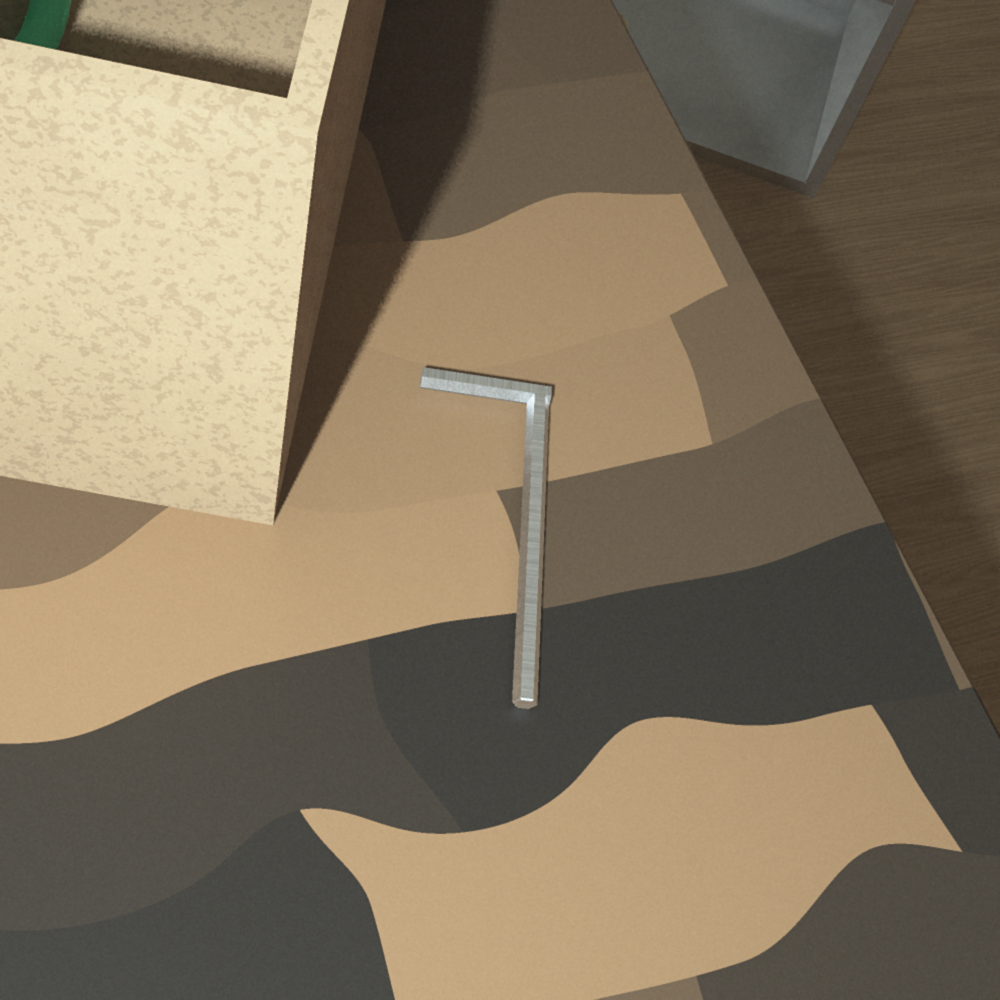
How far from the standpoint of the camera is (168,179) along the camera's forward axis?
249 mm

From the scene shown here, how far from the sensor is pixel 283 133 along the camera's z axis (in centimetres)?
23.8

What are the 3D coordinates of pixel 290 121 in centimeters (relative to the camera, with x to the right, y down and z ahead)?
(-3.3, -5.9, 23.7)

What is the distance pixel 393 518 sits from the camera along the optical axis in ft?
1.127

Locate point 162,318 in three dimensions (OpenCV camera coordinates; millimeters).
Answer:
(-62, -33, 280)

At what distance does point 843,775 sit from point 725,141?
4.549 feet

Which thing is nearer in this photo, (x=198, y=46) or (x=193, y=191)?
(x=193, y=191)

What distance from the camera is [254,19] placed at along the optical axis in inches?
16.34

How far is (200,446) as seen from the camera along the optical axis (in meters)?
0.314

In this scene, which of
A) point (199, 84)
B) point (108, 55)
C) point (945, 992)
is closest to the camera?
point (199, 84)

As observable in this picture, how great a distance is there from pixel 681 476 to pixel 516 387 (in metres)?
0.045

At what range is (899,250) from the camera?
5.308 ft

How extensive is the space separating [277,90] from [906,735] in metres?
0.228

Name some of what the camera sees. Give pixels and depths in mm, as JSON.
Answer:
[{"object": "hex key", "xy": [529, 513], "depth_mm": 345}]

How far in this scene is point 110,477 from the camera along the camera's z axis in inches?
12.88

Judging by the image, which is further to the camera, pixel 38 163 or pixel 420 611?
pixel 420 611

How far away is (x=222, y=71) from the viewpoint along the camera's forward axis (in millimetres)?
403

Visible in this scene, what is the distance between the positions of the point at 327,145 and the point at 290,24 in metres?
0.162
